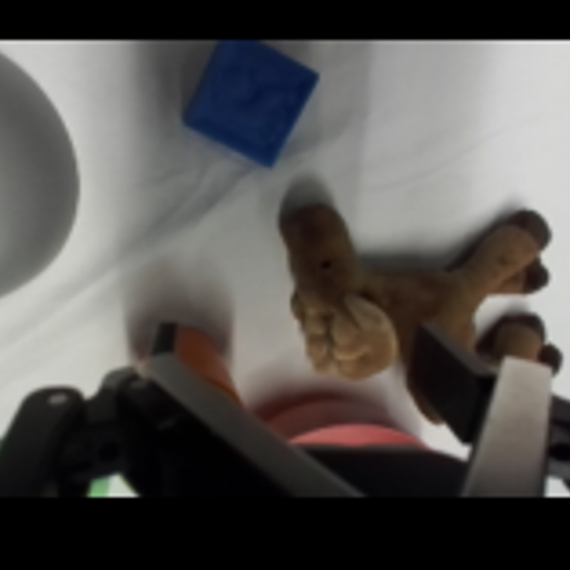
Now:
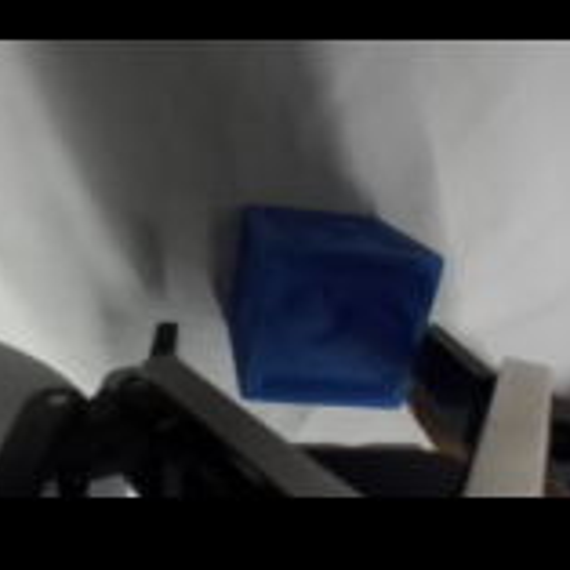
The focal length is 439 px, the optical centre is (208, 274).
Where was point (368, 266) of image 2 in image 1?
[277, 65]
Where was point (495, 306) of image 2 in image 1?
[349, 172]
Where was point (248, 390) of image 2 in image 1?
[188, 123]
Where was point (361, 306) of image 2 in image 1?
[266, 90]
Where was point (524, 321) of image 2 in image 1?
[364, 189]
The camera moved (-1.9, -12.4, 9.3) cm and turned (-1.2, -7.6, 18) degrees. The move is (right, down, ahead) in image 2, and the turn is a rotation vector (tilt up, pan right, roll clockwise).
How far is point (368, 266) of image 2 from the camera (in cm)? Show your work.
In image 1: (277, 65)
Lens distortion: small
Without the rotation = (277, 65) rotated by (1.2, 7.6, -18) degrees = (266, 29)
Shift in y = 29 - 266 = -237 px
Pixels from centre = 29 - 274 = -245 px
Depth = (focal length * move down - pixels from centre * move ahead) / shift = (439 * (-12.4) - (-245) * 9.3) / (-237) = (-5443.6 - (-2278.5)) / (-237) = -3165.1 / (-237) = 13.4 cm
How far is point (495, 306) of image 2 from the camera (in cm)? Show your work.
In image 1: (349, 172)
Lens distortion: small
Without the rotation = (349, 172) rotated by (1.2, 7.6, -18) degrees = (374, 107)
Shift in y = 107 - 306 = -199 px
Pixels from centre = 107 - 274 = -167 px
Depth = (focal length * move down - pixels from centre * move ahead) / shift = (439 * (-12.4) - (-167) * 9.3) / (-199) = (-5443.6 - (-1553.1)) / (-199) = -3890.5 / (-199) = 19.6 cm
